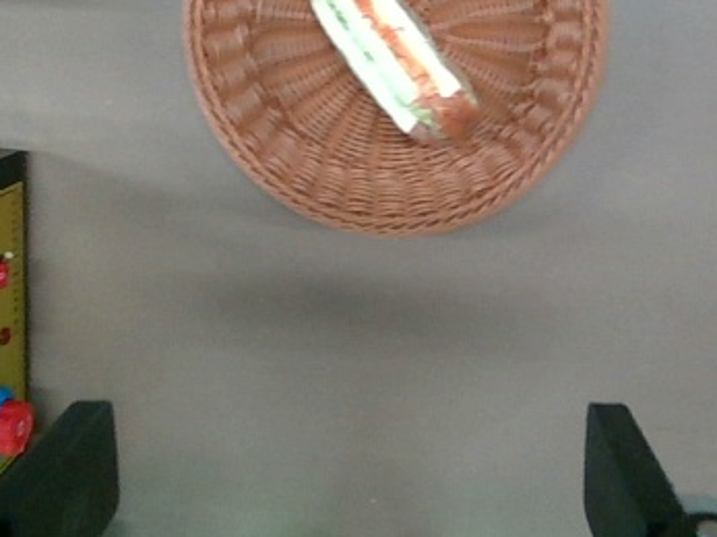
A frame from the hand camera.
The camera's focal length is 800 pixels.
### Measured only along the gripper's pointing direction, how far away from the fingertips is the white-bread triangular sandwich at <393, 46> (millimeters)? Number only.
371

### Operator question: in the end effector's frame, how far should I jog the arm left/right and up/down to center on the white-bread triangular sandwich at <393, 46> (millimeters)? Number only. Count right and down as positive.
[-1, -65]

